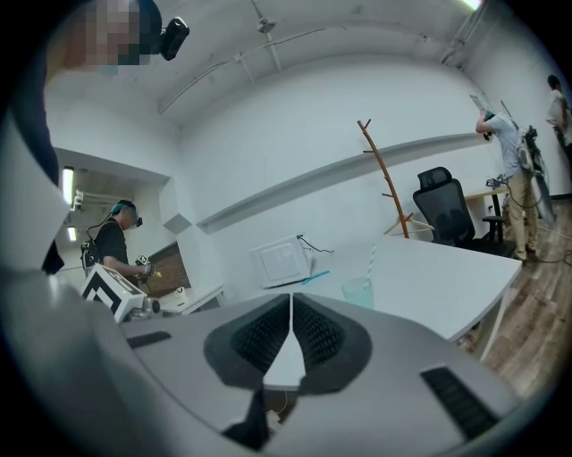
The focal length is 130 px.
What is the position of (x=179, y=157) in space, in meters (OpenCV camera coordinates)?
(-1.510, -0.966, 1.426)

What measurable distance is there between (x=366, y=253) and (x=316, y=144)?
1.01m

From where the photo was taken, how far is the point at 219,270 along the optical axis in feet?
4.89

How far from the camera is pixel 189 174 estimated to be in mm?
1410

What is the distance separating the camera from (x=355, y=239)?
1.19m

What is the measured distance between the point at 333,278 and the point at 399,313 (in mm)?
368

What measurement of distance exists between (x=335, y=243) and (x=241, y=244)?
973mm

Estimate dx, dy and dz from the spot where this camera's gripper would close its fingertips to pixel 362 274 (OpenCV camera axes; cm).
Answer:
(33.2, 15.5, 43.2)

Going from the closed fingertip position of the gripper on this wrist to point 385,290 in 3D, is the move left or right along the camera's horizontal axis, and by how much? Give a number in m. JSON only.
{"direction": "right", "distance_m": 0.320}

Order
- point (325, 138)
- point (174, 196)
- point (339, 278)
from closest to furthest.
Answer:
point (339, 278)
point (325, 138)
point (174, 196)

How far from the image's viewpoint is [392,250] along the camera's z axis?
642 millimetres

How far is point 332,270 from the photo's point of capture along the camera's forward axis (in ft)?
2.34

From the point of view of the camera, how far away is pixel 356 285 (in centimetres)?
32.1

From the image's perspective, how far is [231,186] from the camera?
4.192ft

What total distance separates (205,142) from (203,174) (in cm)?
44.8

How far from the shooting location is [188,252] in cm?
139.0

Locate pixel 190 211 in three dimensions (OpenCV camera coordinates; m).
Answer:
(-1.154, -0.195, 1.375)

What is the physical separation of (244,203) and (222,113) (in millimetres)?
1254

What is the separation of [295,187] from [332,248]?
68.9 cm

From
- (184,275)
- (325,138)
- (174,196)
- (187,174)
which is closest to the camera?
(325,138)

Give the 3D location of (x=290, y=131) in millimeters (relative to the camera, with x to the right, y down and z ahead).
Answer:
(9, -932, 1146)

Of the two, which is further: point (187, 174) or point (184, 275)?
point (184, 275)

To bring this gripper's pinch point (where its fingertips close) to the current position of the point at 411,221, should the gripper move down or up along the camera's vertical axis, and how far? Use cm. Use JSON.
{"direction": "up", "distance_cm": 9.9}

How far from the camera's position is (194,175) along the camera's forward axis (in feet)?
4.57

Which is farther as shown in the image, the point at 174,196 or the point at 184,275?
the point at 184,275

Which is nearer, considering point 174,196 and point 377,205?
point 377,205

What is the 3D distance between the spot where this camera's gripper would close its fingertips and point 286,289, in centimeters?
63.1
